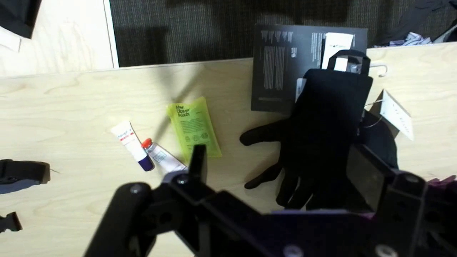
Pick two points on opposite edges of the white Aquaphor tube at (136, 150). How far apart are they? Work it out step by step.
Physical size ≈ 8.6 cm
Opposite edges: (118, 123), (149, 170)
Size in pixels = √((149 − 118)² + (170 − 123)²) = 56 px
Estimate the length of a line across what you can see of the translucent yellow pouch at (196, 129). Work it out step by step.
Physical size ≈ 5.6 cm
Opposite edges: (177, 135), (211, 125)
Size in pixels = √((211 − 177)² + (135 − 125)²) = 35 px
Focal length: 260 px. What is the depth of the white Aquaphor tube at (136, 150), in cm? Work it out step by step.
Distance from the camera = focal length × physical size ÷ size in pixels = 260 × 8.6 ÷ 56 = 39.9 cm
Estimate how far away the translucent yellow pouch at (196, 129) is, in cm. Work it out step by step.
Distance from the camera = focal length × physical size ÷ size in pixels = 260 × 5.6 ÷ 35 = 41.6 cm
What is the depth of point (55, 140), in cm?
41.5
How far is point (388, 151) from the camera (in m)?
0.348
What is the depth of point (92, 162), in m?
0.424
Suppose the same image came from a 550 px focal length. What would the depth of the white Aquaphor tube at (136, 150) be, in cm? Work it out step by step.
Distance from the camera = focal length × physical size ÷ size in pixels = 550 × 8.6 ÷ 56 = 84.5 cm
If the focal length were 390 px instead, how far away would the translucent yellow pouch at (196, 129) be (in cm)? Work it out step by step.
Distance from the camera = focal length × physical size ÷ size in pixels = 390 × 5.6 ÷ 35 = 62.4 cm
